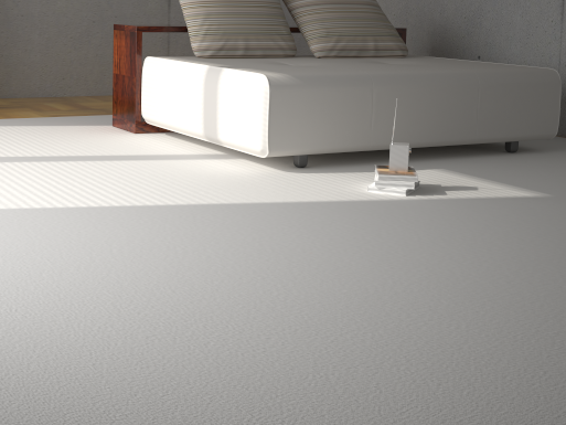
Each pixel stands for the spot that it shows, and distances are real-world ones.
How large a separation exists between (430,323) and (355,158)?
2939 millimetres

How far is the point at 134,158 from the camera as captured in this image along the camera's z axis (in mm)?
5462

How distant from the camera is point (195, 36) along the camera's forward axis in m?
6.24

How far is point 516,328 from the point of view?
114 inches

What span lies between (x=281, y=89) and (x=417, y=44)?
11.1 feet

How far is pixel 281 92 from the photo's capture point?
5.09 m

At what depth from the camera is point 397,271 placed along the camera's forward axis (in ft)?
11.2

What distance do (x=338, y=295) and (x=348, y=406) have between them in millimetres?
846

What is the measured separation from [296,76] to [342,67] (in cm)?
66

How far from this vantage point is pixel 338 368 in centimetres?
251

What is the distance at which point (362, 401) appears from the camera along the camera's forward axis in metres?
2.32

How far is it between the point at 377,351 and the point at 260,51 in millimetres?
4062

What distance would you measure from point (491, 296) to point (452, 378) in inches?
29.2

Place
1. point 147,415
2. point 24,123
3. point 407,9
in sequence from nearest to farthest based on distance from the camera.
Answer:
point 147,415 → point 24,123 → point 407,9

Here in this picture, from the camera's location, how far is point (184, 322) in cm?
278

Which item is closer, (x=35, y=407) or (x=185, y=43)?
(x=35, y=407)

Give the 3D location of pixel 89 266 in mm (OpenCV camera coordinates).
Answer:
(-653, 183, 3288)

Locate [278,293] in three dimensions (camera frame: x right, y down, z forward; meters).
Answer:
(-0.02, 0.25, 3.10)

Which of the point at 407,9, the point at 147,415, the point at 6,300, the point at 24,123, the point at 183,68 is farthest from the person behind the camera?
the point at 407,9

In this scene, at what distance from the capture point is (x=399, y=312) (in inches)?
117

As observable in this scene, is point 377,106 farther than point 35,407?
Yes

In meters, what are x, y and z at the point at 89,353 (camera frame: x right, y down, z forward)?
(-0.50, 0.36, 2.51)

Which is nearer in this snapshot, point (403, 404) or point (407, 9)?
point (403, 404)
